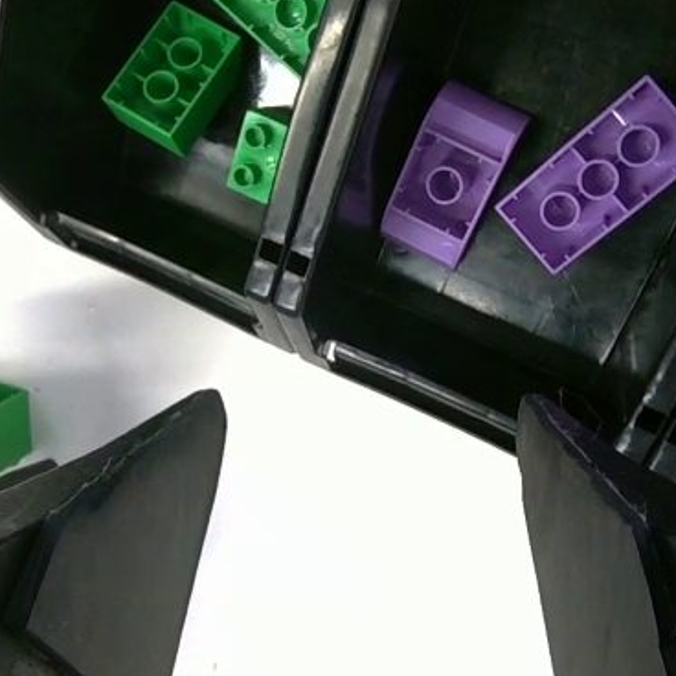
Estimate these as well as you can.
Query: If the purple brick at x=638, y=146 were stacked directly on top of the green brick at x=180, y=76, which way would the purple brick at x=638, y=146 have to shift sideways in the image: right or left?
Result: left
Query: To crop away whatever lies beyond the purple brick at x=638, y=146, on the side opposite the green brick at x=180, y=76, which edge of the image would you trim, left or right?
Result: right
